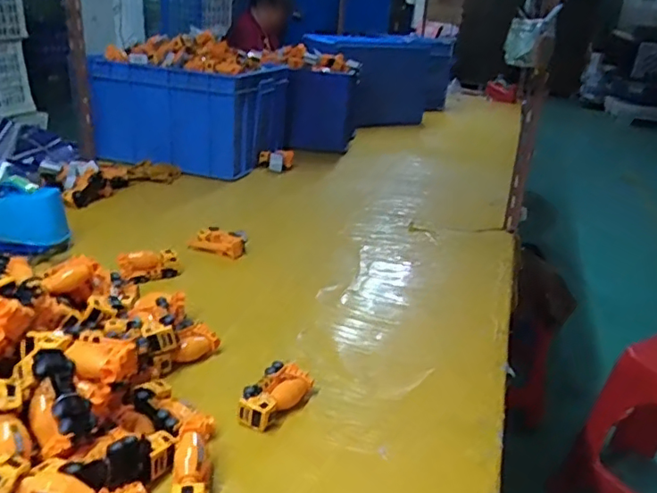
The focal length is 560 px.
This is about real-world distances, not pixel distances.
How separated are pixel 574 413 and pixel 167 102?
1.548 meters

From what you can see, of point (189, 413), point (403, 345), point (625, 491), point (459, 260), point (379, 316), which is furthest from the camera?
point (625, 491)

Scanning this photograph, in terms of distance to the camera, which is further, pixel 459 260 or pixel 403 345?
pixel 459 260

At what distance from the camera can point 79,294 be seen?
819 millimetres

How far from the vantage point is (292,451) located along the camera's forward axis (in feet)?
2.099

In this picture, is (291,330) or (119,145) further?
(119,145)

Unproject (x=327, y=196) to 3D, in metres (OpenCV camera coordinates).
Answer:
(-0.004, -0.140, 1.539)

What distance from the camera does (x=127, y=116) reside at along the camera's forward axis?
1634 millimetres

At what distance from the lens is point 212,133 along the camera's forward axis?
1580mm

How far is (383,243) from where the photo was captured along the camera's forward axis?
1.259m

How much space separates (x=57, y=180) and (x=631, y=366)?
4.796 ft

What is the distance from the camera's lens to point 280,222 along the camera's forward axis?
137.4 centimetres

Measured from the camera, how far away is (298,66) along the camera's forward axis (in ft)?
6.543

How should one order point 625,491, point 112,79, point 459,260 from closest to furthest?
point 459,260 < point 625,491 < point 112,79

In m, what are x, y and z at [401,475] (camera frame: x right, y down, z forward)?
(0.080, 0.253, 0.613)

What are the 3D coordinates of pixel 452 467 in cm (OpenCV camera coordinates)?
(14.0, 25.0, 62.9)

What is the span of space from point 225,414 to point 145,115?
115.4 cm

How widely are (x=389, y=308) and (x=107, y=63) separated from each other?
119.9 centimetres

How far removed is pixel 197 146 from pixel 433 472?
1.233 metres

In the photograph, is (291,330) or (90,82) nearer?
(291,330)

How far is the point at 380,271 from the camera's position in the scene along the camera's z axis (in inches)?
43.68

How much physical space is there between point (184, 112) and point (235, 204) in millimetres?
348

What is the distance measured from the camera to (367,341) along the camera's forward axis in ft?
2.857
